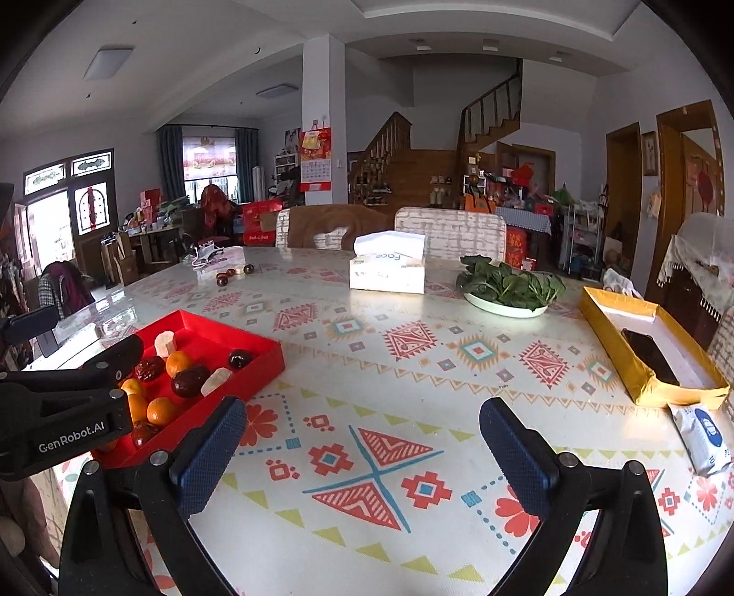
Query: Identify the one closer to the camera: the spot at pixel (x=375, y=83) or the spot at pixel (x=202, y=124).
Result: The closer one is the spot at pixel (x=375, y=83).
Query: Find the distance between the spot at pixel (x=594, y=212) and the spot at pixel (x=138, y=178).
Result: I'd say 7.47 m.
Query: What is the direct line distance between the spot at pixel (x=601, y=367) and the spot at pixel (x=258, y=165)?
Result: Around 8.01 m.
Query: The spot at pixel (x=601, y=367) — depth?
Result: Depth: 0.28 m.
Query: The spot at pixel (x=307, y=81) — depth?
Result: Roughly 2.12 m from the viewpoint.
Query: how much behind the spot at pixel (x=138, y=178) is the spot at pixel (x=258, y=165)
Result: Close to 2.83 m.
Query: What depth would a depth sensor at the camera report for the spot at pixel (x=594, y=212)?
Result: I'd say 2.59 m.
